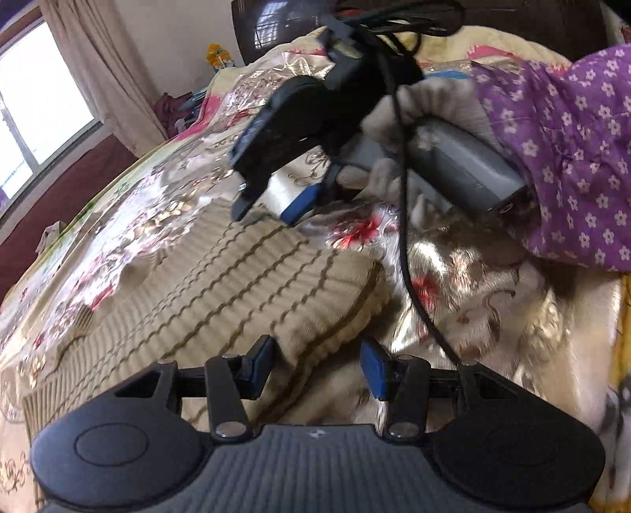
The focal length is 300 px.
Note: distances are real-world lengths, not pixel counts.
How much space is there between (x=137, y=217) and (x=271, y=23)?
1281 mm

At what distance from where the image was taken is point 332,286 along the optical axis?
0.169m

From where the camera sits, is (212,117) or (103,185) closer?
(212,117)

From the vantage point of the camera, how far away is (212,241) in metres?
0.269

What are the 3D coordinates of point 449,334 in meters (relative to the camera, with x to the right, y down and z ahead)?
(0.070, 0.031, 0.144)

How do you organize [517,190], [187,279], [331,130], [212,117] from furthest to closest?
[212,117]
[187,279]
[331,130]
[517,190]

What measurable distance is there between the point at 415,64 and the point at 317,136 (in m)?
0.107

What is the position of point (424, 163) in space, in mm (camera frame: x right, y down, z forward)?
(65, -67, 160)

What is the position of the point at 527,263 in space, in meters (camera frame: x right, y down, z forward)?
(0.132, -0.008, 0.151)

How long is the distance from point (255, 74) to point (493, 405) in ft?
3.267

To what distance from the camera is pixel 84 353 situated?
23.4 cm

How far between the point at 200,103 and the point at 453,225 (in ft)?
5.433

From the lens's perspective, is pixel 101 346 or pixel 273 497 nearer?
pixel 273 497

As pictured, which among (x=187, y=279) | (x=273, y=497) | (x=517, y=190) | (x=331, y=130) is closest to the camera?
(x=273, y=497)

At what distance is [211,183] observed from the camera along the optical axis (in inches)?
17.21

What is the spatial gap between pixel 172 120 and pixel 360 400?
2.148 metres

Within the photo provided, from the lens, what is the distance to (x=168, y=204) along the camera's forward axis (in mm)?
461

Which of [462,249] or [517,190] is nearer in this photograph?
[517,190]

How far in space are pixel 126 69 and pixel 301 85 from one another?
221.2 cm

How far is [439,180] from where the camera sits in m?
0.155

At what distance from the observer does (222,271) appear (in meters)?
0.223

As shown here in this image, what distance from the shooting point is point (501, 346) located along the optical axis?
12.6 cm

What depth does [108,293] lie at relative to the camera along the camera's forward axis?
336 millimetres
